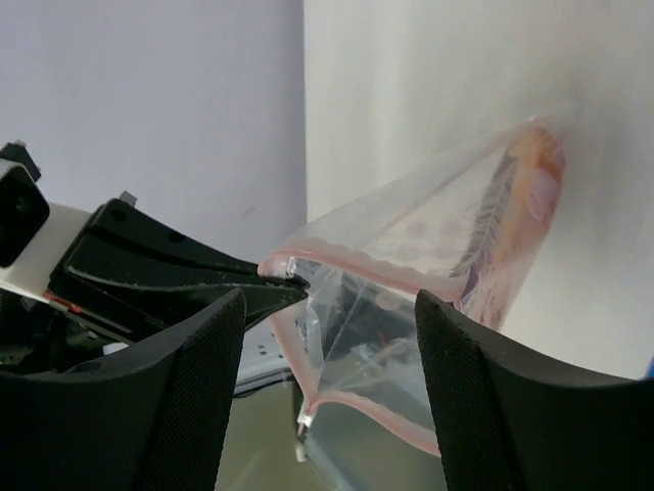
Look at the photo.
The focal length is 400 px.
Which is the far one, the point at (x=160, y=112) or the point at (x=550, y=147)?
the point at (x=160, y=112)

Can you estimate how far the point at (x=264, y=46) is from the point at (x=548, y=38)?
22 inches

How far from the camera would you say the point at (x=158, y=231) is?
9 inches

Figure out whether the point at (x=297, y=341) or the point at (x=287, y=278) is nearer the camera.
the point at (x=287, y=278)

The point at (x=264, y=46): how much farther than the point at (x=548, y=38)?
16 inches

